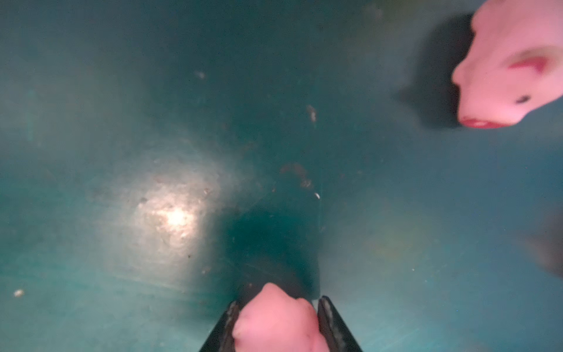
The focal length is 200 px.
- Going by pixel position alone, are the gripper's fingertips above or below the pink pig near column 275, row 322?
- The gripper's fingertips appear above the pink pig near column 275, row 322 in the image.
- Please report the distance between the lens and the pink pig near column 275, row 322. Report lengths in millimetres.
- It's about 82 millimeters away.
